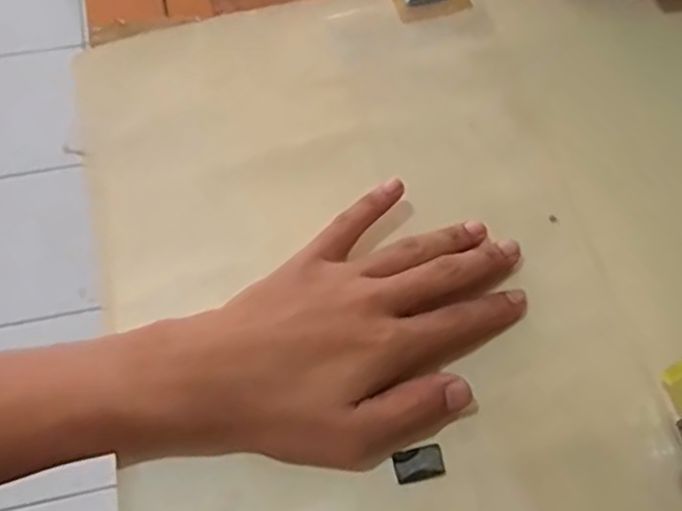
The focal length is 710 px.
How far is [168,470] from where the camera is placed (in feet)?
1.102

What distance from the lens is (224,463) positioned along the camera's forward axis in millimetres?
337

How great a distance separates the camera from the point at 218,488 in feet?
1.087

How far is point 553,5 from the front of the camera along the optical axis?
0.481 m

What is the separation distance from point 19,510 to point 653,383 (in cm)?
111.7

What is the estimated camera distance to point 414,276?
13.61 inches

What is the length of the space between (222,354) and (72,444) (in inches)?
3.21

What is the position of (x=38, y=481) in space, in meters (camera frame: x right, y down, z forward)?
(-0.506, 0.378, 1.190)

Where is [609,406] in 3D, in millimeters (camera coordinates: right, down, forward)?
(134, 75, 355)

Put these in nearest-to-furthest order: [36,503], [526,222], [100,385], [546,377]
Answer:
[100,385], [546,377], [526,222], [36,503]

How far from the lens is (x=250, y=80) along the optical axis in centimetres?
43.1

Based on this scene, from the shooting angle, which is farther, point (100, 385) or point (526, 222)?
point (526, 222)

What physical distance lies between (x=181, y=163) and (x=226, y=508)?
190 millimetres

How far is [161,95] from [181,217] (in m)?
0.084

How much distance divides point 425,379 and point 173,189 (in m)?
0.177

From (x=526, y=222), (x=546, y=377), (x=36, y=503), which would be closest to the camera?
(x=546, y=377)

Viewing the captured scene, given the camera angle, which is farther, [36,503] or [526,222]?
[36,503]

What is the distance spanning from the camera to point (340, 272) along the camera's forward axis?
0.345 metres

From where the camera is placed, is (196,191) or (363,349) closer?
(363,349)

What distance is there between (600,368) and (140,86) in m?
0.308

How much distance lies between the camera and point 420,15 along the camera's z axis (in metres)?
0.464

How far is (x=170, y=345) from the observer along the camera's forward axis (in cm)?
31.5

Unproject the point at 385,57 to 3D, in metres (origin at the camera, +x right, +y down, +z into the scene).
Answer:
(0.028, -0.124, 0.443)
